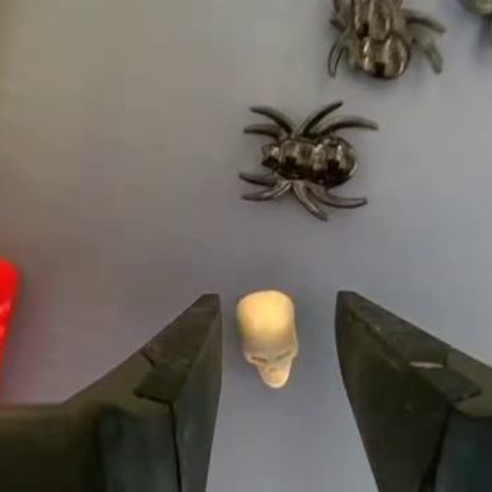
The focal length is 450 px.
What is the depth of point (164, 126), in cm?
11.3
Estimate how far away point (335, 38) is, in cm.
10.7
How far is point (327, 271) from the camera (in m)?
0.114
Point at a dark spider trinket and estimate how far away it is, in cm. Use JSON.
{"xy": [309, 157], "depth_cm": 10.9}
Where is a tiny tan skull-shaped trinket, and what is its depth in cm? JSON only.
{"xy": [267, 313], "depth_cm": 10.8}
